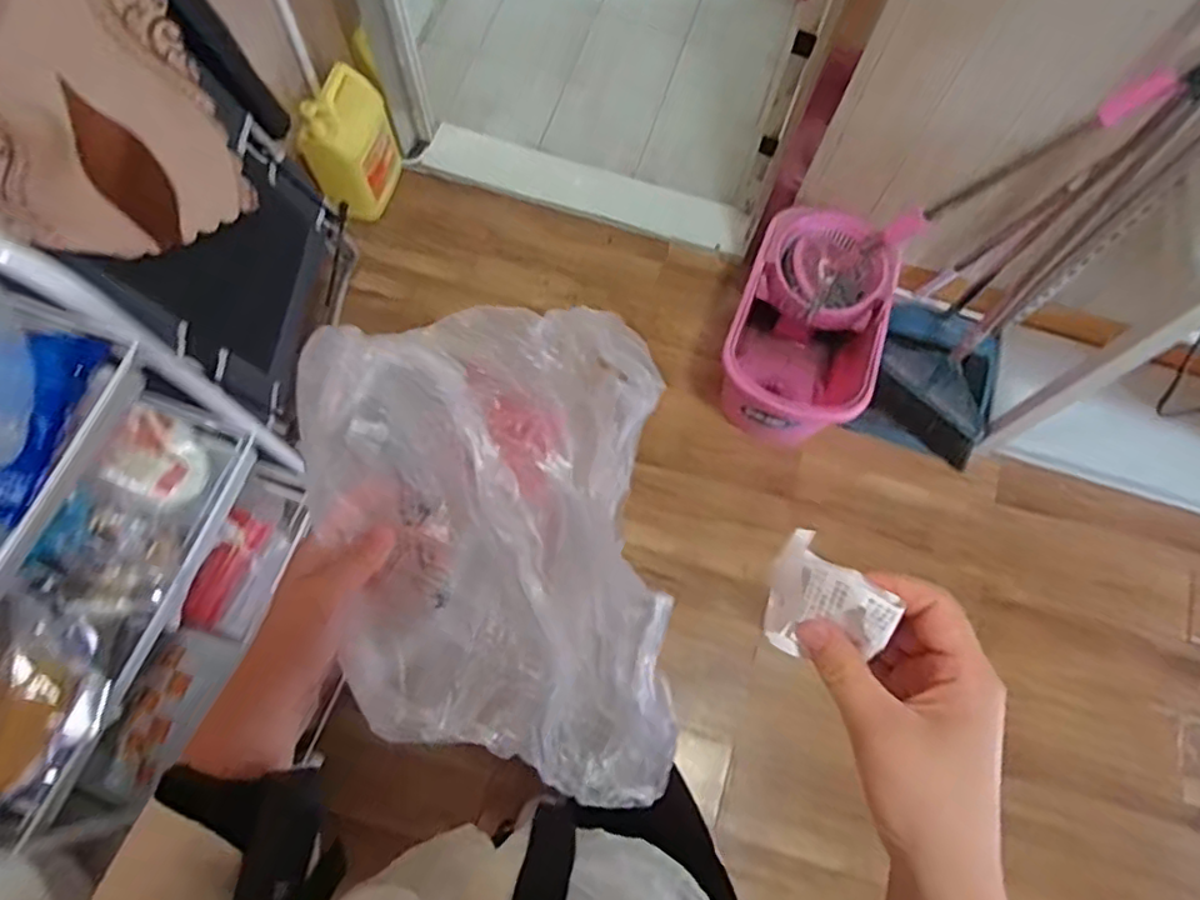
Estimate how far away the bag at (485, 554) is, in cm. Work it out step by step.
Opposite edges: (580, 308), (580, 804)
Physical size: about 32.7 cm
Apparent size = 804 - 308 = 496 px
Focal length: about 710 px
Depth = focal length * physical size / apparent size = 710 * 32.7 / 496 = 46.8 cm
